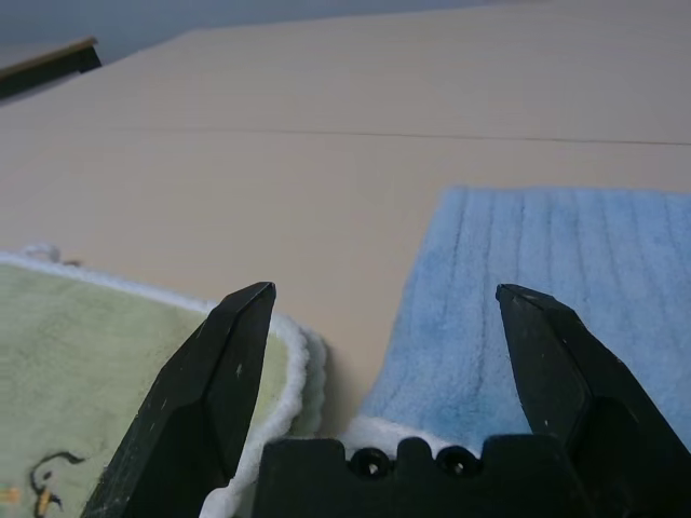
farther from camera: pixel column 357, row 296 or pixel column 587, row 37?
A. pixel column 587, row 37
B. pixel column 357, row 296
Answer: A. pixel column 587, row 37
Using depth, how far is pixel column 246, row 193 from pixel column 517, row 23?
A. 23 inches
B. 72 inches
C. 34 inches
D. 49 inches
Answer: A. 23 inches
Between pixel column 246, row 193 and pixel column 517, row 23, how much farther out is the latter?
A. 13 inches
B. 19 inches
C. 9 inches
D. 28 inches
Answer: A. 13 inches
Does the camera see pixel column 454, row 139 at a greater distance than pixel column 300, row 464?
A. Yes
B. No
Answer: A. Yes
